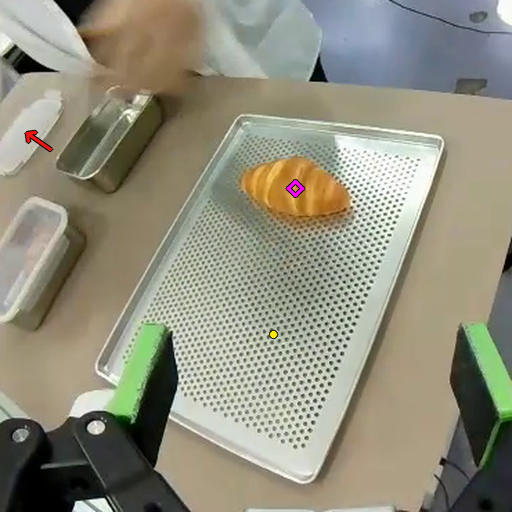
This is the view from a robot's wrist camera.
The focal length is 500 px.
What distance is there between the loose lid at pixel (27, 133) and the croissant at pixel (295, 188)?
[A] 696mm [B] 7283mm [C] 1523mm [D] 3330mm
A

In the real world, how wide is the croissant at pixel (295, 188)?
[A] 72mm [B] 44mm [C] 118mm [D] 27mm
A

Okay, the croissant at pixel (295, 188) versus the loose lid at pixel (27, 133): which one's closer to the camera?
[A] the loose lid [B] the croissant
B

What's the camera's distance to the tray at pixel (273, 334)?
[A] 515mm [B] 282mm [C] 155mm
A

